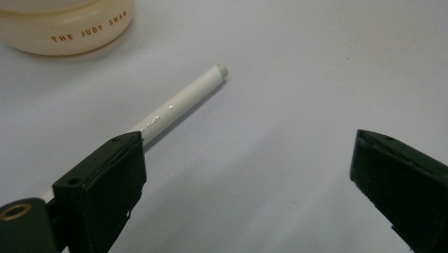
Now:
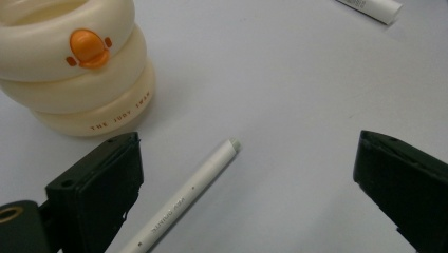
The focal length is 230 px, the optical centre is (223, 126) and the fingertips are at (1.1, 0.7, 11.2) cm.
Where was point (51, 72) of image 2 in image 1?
out of view
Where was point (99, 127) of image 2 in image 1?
[63, 39]
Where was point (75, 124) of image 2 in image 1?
[31, 32]
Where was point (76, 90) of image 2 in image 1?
out of view
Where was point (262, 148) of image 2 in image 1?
[252, 79]
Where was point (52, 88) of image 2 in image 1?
out of view
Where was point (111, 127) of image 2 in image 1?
[79, 43]
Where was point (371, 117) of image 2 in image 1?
[369, 59]
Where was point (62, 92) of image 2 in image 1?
out of view
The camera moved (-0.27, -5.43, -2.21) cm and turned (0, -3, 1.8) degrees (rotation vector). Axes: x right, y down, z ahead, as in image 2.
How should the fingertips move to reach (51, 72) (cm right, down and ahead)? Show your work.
Same point in image 1: out of view, so can't triangulate
Estimated depth ≈ 12.7 cm
Right of the camera = (x − centre x) × depth ÷ focal length = (51 − 223) × 12.7 ÷ 230 = -9.5 cm
Down from the camera = (y − centre y) × depth ÷ focal length = (72 − 126) × 12.7 ÷ 230 = -3.0 cm
Offset = (right, down, depth) − fingertips = (-9.5, -3.0, 12.7) − (1.1, 0.7, 11.2) = (-10.6, -3.7, 1.5) cm
Is that point where the fingertips would close? no
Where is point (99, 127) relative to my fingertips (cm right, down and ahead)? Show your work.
Same point in image 1: (63, 39)
Lens distortion: small
Without the rotation = (63, 39) rotated by (0, 3, -1.8) degrees = (78, 47)
Parallax in y = 47 − 127 = -80 px
Pixels from centre = 47 − 126 = -79 px
Depth = (focal length × move down − pixels from centre × move ahead) ÷ parallax = (230 × (-5.43) − (-79) × (-2.21)) ÷ (-80) = (-1248.9 − 174.59) ÷ (-80) = -1423.49 ÷ (-80) = 17.8 cm
Right of the camera = (x − centre x) × depth ÷ focal length = (99 − 223) × 17.8 ÷ 230 = -9.6 cm
Down from the camera = (y − centre y) × depth ÷ focal length = (127 − 126) × 17.8 ÷ 230 = 0.1 cm
Offset = (right, down, depth) − fingertips = (-9.6, 0.1, 17.8) − (1.1, 0.7, 11.2) = (-10.7, -0.6, 6.6) cm
Is that point where the fingertips would close? no
